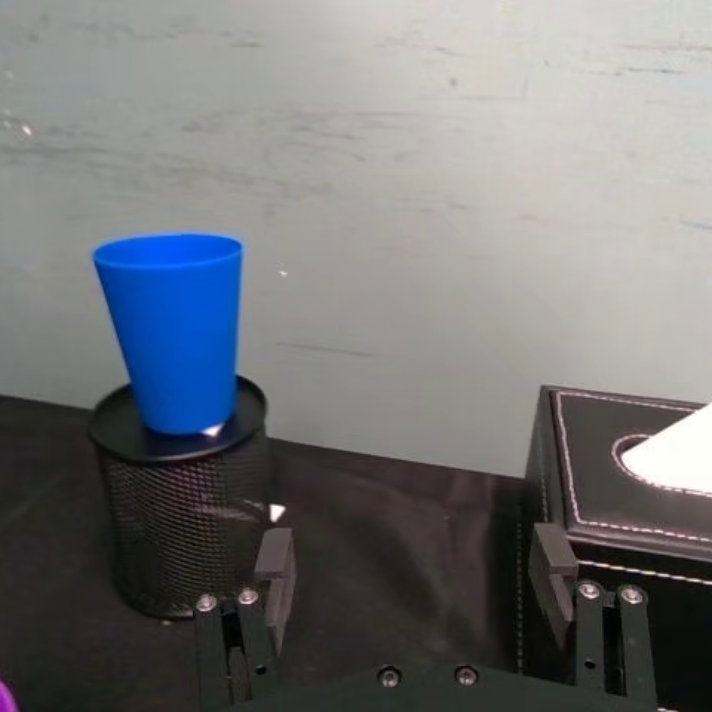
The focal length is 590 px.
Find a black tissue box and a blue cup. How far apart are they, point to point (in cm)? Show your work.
Black tissue box: at (697, 505), depth ≈ 24.0 cm
Blue cup: at (174, 331), depth ≈ 24.0 cm
Gap in the image plane ≈ 22.8 cm
Depth gap = 24.0 - 24.0 = 0.0 cm
Straight-line distance = √(gap in the image plane² + depth gap²) = √(22.8² + 0.0²) = 22.8 cm
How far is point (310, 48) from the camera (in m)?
0.569
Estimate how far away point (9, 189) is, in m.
0.728
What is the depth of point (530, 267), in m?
0.602
